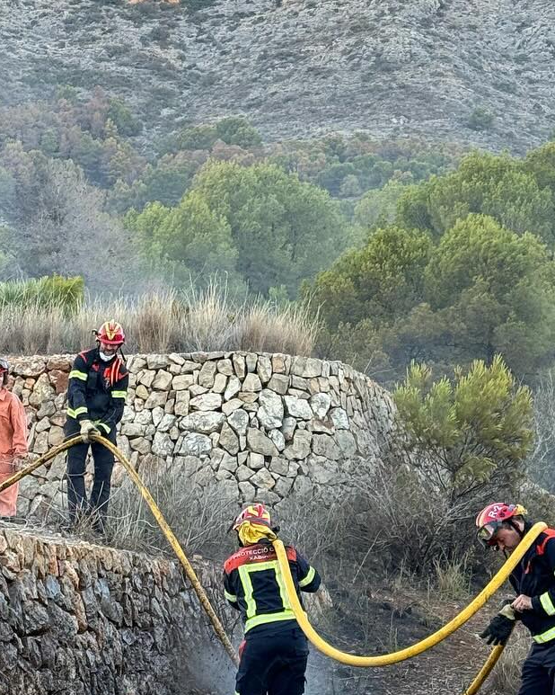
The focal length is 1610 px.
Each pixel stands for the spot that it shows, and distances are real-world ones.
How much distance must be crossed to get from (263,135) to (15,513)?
140 feet

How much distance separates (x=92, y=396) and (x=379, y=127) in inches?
1670

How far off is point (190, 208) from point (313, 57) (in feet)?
82.7

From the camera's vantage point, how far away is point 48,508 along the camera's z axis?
549 inches

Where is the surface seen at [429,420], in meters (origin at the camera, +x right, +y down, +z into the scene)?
(1.97, 0.95, 20.87)

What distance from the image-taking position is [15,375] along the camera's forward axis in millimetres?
19533

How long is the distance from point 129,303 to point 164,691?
38.0ft

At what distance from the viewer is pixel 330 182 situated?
161 feet

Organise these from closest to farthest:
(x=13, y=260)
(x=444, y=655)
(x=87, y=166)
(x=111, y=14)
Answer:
(x=444, y=655) → (x=13, y=260) → (x=87, y=166) → (x=111, y=14)

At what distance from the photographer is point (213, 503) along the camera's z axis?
51.8 ft

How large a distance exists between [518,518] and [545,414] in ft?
69.6

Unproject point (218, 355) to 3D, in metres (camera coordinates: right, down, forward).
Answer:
(-0.71, 0.10, 19.54)

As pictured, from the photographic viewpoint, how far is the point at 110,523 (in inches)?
503

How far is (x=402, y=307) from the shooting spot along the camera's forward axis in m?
28.9

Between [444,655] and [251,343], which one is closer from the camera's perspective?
[444,655]

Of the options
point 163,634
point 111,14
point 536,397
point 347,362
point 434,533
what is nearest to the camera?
point 163,634

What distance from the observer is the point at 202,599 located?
469 inches

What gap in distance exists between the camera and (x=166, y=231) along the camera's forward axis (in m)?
37.1

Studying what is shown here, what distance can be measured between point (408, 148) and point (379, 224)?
63.9 ft

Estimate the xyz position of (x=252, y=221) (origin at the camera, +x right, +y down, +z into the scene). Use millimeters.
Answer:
(-577, -2892, 37622)

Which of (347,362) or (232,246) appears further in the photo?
(232,246)

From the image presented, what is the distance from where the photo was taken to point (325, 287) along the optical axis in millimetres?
29024

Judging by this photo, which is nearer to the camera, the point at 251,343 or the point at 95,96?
the point at 251,343
